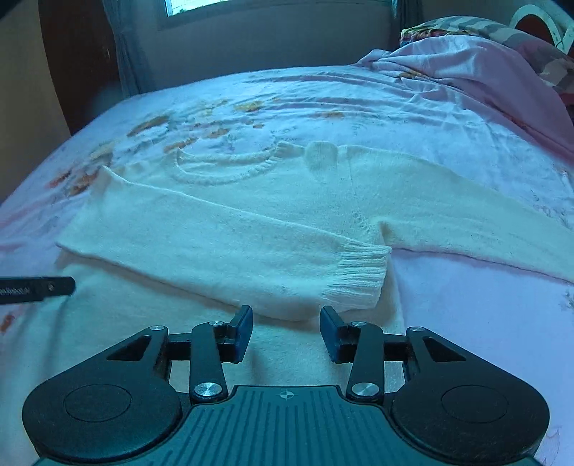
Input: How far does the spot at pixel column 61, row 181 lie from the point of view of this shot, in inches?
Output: I'd estimate 16.8 in.
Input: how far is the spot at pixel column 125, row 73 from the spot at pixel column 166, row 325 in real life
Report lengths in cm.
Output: approx 204.9 cm
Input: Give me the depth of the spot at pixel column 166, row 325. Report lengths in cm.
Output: 17.6 cm or so.
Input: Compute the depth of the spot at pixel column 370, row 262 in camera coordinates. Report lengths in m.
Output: Roughly 0.185 m from the viewpoint.
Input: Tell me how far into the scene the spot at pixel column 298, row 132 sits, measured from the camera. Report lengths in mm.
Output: About 378 mm from the camera.
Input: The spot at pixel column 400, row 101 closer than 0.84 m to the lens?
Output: yes
